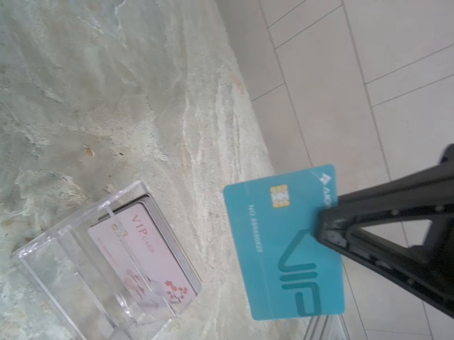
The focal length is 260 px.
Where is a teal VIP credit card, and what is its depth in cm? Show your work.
Position in the image: (292, 274)
Endpoints: (278, 175), (294, 317)
Size in pixels = √((294 - 278)² + (317 - 175)²) = 143 px
True size ≈ 9.7 cm
Distance = focal length · true size / size in pixels = 260 · 9.7 / 143 = 17.6 cm
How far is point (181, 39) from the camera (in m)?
0.351
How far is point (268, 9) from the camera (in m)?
0.474
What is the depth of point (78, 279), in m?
0.207
